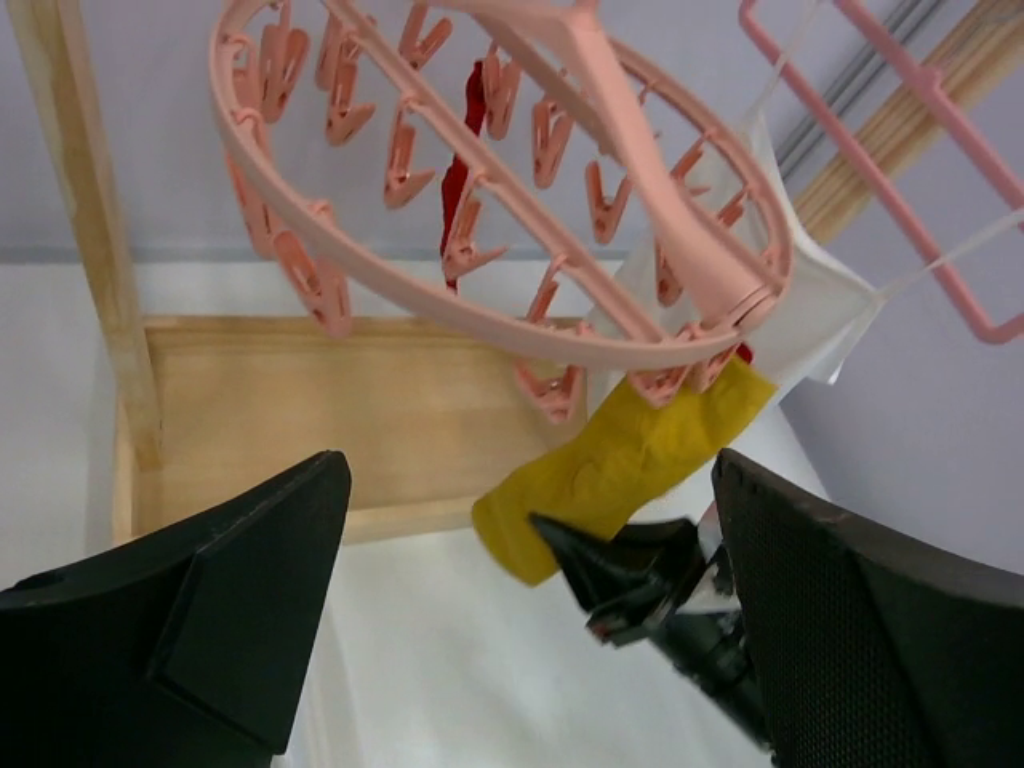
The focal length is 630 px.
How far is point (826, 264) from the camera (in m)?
0.480
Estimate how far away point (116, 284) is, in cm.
36.6
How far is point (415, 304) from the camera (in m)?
0.259
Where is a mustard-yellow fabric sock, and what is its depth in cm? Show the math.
Location: (634, 452)
Edges: (592, 418), (655, 497)
Size in pixels = √((655 − 592)² + (497 − 418)²) = 101 px
True size ≈ 6.5 cm
Distance = focal length × true size ÷ size in pixels = 630 × 6.5 ÷ 101 = 40.5 cm
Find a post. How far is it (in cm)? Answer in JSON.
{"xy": [52, 55], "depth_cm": 25.2}
